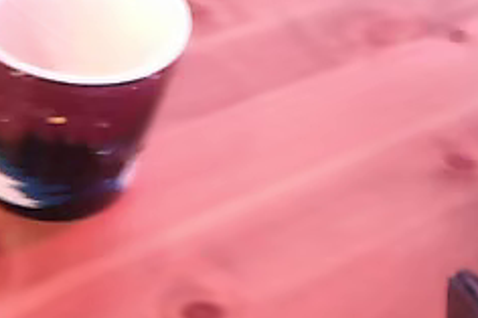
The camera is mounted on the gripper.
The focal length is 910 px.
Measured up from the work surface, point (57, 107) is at 7 cm.
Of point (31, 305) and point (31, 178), point (31, 305) is lower.
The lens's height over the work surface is 27 cm.
